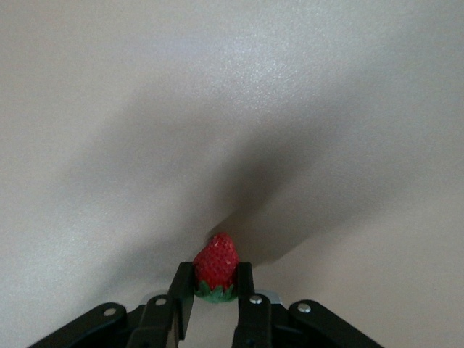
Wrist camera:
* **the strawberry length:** 3.5 centimetres
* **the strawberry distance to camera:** 15.0 centimetres
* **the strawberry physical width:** 2.2 centimetres
